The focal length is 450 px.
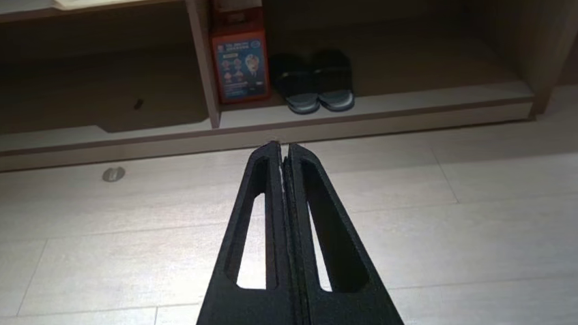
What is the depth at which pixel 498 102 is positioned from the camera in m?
1.152

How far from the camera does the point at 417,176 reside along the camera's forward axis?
1.070 meters

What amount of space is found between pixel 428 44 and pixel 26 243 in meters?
1.203

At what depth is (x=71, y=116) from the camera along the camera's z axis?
1.192 m

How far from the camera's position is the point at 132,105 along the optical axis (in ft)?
3.979

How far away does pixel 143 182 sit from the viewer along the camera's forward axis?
3.569 feet

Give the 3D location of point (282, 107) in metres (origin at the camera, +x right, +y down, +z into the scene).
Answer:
(-0.021, -0.142, 1.163)

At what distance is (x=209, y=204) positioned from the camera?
3.374 feet

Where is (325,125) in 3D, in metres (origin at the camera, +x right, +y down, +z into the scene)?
(0.088, -0.094, 1.144)

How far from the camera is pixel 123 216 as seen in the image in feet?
3.306

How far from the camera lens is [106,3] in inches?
33.29

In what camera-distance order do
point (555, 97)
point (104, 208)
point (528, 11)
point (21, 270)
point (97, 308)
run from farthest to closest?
point (555, 97) > point (528, 11) > point (104, 208) > point (21, 270) > point (97, 308)

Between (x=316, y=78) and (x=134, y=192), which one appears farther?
(x=316, y=78)

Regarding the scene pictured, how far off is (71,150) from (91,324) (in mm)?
502

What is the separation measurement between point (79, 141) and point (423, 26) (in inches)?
42.21

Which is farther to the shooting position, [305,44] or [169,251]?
[305,44]

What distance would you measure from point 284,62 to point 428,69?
0.391 meters

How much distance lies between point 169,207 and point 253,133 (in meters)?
0.284

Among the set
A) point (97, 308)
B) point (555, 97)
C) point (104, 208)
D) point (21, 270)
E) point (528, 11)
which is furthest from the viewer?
point (555, 97)

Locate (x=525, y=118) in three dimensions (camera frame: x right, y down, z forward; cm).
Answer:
(59.6, -11.2, 119.4)

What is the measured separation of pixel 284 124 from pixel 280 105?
0.221 ft

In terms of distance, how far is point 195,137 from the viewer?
1127mm

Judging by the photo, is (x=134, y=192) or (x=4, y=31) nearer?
(x=134, y=192)
